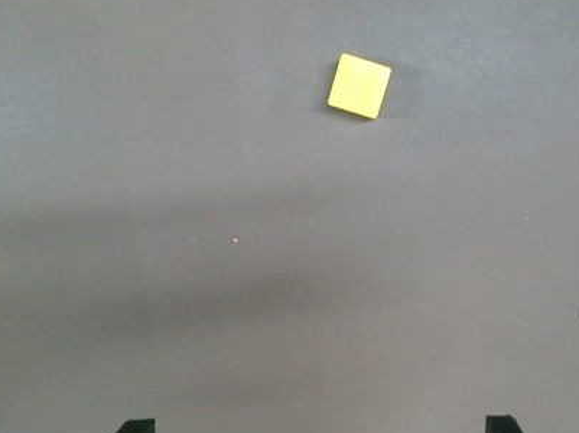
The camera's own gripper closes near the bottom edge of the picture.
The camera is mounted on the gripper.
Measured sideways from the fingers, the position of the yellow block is 1.6 centimetres right.
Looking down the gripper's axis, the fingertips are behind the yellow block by 38.6 centimetres.
